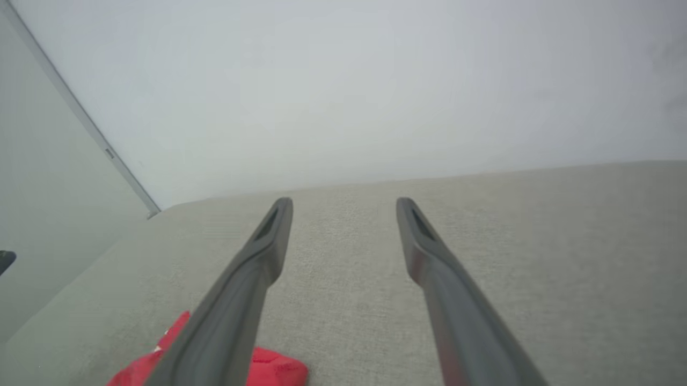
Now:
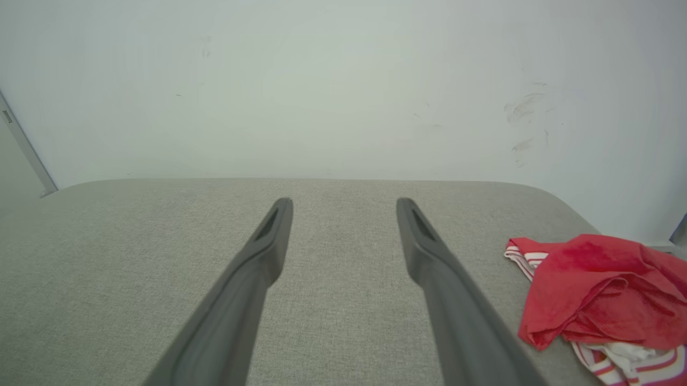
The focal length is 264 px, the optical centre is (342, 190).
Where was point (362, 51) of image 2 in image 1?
[429, 17]
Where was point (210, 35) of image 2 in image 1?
[258, 41]
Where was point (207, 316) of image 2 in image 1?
on the gripper
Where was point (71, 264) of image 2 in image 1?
[154, 304]
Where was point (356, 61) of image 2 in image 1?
[423, 31]
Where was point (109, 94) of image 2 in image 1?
[182, 120]
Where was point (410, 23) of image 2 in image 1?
out of view
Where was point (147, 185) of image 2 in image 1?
[222, 206]
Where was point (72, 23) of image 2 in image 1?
[139, 59]
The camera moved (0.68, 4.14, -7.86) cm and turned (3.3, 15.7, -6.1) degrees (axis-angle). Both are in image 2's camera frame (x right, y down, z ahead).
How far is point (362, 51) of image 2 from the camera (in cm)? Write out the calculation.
Match in image 1: (429, 17)
Lens distortion: small
With the camera's turn undone = (429, 17) rotated by (-3.3, -15.7, 6.1) degrees = (368, 52)
Disparity in x = 368 - 362 = 6 px, too small to triangulate
Depth by eye ≈ 57.2 cm
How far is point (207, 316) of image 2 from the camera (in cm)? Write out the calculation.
Match in image 1: it moves with the camera, so can't triangulate
Depth by eye ≈ 6.3 cm
